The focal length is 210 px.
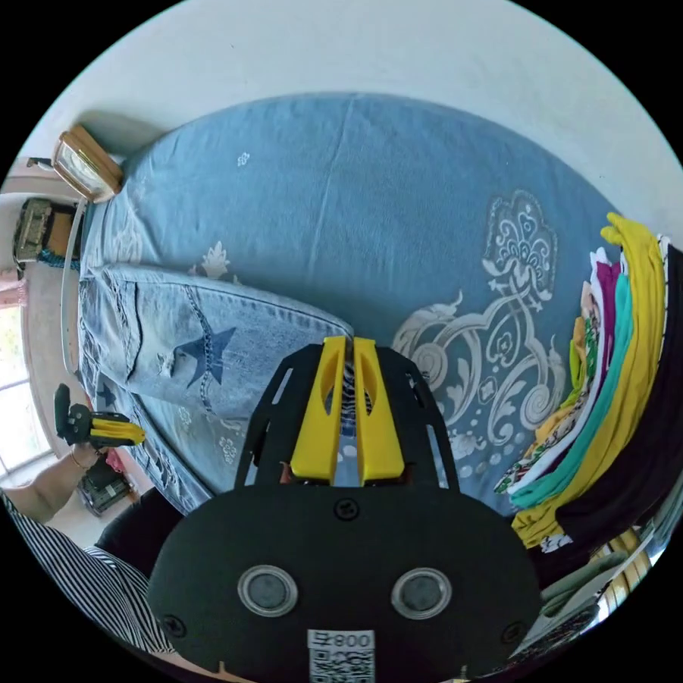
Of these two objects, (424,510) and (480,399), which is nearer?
(424,510)

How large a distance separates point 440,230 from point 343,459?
0.287 m

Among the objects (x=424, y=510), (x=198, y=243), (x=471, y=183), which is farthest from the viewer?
(x=198, y=243)

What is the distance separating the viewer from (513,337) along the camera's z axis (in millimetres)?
182

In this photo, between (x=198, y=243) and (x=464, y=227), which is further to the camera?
(x=198, y=243)

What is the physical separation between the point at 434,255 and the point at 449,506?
0.210m

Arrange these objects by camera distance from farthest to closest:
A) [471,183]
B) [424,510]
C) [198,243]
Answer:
[198,243]
[471,183]
[424,510]

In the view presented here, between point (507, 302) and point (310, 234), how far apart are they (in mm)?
224

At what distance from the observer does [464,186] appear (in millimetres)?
172

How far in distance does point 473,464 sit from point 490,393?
0.095m

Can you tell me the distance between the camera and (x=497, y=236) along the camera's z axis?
172 millimetres

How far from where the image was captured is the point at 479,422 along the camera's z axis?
0.658ft

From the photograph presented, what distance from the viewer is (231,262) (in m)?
0.240

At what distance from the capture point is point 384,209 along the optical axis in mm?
196

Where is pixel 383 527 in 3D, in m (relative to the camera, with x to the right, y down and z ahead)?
(0.010, 0.046, 0.040)

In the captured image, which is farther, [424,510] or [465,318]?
[465,318]

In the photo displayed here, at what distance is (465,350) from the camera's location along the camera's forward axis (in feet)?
0.646

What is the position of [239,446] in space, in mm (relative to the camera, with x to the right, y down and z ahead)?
(-161, 163, 285)

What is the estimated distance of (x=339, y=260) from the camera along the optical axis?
21.3 cm

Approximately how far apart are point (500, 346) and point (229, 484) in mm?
472

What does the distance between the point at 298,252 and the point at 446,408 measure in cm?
23.7

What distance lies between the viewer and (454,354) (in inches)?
7.88

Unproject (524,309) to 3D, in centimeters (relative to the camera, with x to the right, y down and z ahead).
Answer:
(19.7, -3.6, 17.6)
